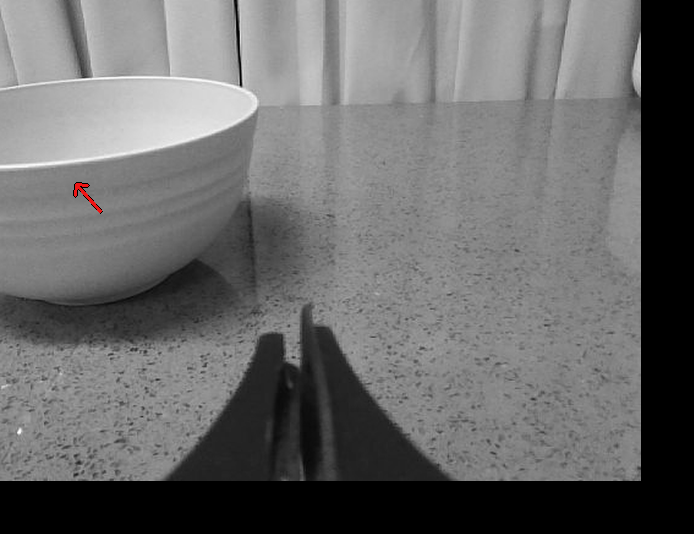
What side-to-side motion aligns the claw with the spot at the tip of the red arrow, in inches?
left by 3.5 inches
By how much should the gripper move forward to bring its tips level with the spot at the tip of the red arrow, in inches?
roughly 5.3 inches
